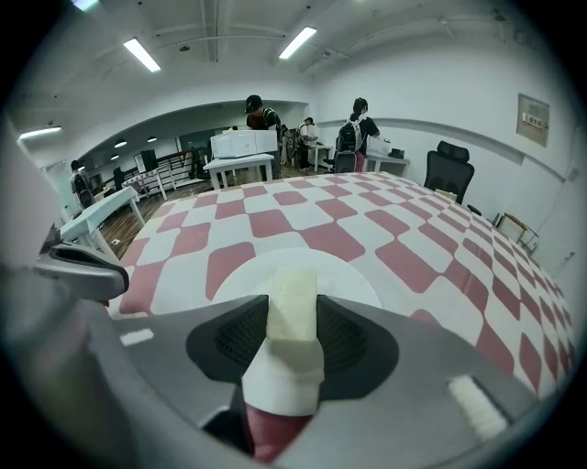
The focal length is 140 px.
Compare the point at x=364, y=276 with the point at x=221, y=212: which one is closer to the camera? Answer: point at x=364, y=276
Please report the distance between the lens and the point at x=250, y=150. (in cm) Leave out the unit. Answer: 124.6
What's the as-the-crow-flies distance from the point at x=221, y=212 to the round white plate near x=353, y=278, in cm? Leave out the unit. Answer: 27.7
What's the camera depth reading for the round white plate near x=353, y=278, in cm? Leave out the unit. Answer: 13.2
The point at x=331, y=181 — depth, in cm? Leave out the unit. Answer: 44.2
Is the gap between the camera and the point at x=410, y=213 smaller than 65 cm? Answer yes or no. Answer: yes
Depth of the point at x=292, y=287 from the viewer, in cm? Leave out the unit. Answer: 10.3
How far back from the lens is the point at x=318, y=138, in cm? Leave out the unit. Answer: 388.9
